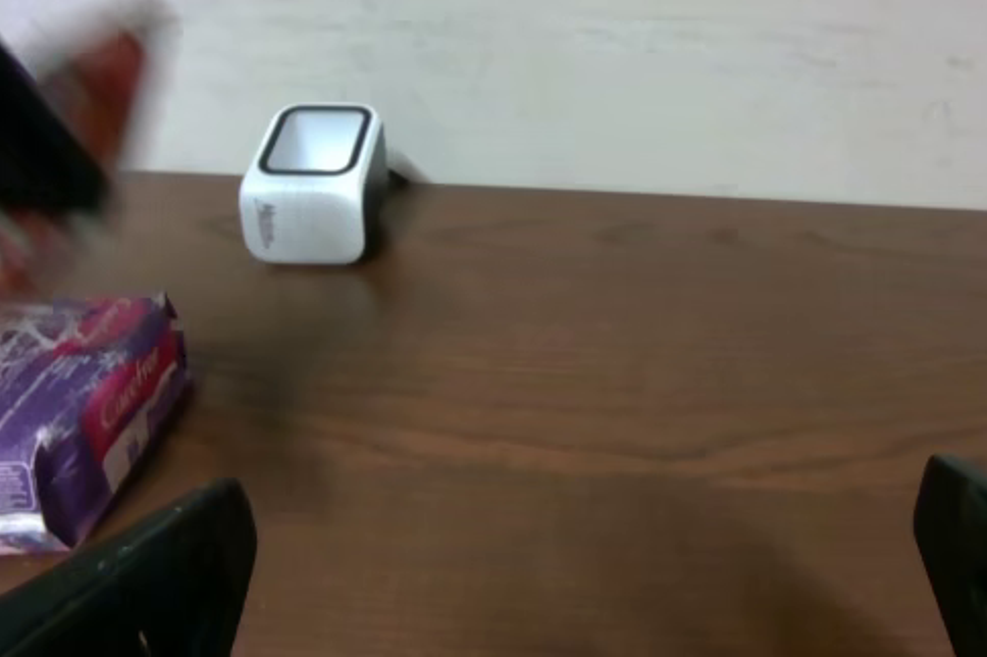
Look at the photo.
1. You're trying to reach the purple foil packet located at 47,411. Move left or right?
Left.
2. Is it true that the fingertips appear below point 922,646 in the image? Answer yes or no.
No.
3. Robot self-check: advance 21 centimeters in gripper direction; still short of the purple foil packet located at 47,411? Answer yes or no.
No.
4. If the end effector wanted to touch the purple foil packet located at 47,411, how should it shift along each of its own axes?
21.5 centimeters left, 8.7 centimeters down, 15.0 centimeters forward.
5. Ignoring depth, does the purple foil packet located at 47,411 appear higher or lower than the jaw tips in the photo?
Higher.
